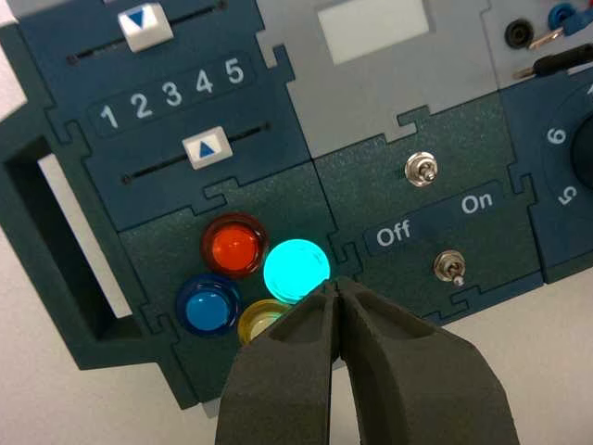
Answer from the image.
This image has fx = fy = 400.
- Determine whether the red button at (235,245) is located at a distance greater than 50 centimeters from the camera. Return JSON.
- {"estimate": false}
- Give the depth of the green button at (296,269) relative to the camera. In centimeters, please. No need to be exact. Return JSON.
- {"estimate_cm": 20}
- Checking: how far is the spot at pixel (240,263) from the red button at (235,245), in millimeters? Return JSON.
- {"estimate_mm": 9}
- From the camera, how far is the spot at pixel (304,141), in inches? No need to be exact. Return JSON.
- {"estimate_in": 8}
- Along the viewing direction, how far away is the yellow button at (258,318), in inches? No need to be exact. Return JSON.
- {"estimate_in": 8}
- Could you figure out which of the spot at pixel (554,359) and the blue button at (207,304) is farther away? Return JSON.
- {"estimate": "spot at pixel (554,359)"}
